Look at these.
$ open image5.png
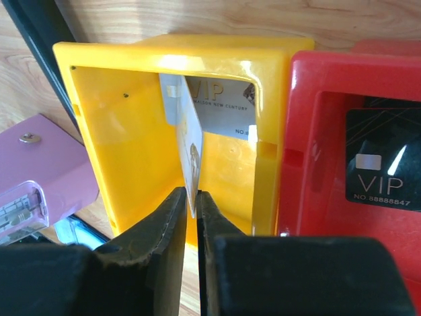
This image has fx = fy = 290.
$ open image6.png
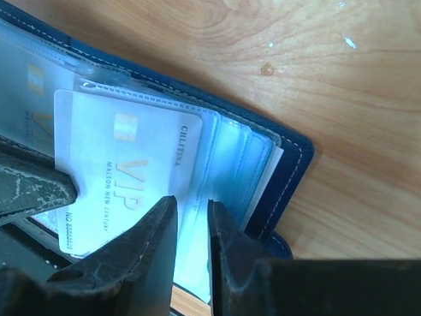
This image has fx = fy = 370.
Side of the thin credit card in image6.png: left.
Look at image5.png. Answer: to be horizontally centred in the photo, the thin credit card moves left.
